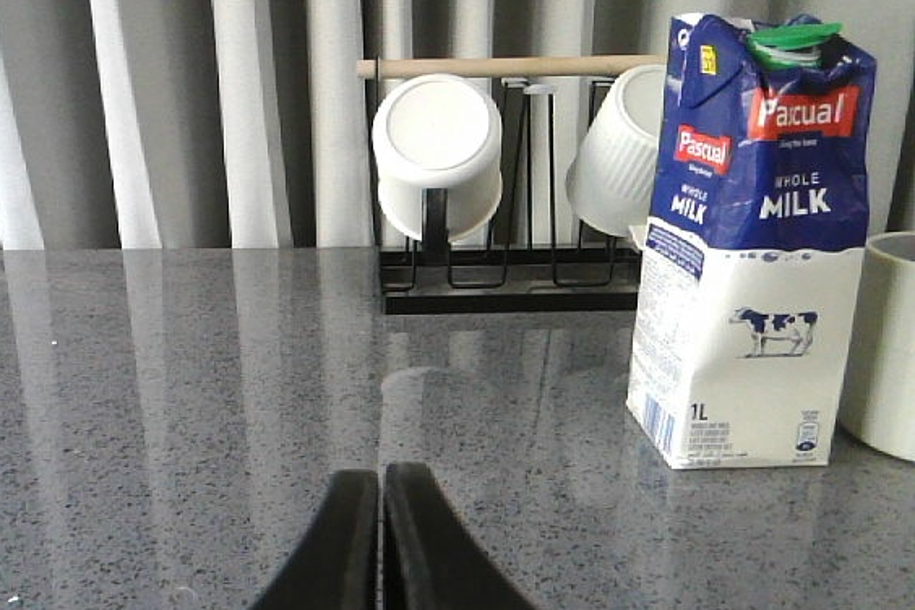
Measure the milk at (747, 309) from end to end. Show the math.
Physical size ≈ 19.2 cm
Opposite edges: (728, 465), (782, 24)
Size in the image = √((782 - 728)² + (465 - 24)²) = 444 px
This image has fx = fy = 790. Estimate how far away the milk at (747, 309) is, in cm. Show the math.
Depth = focal length · physical size / size in the image = 790 · 19.2 / 444 = 34.2 cm
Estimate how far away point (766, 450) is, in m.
0.368
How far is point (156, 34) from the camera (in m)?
0.719
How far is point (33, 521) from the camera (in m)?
0.344
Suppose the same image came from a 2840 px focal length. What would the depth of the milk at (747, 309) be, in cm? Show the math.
Depth = focal length · physical size / size in the image = 2840 · 19.2 / 444 = 122.8 cm
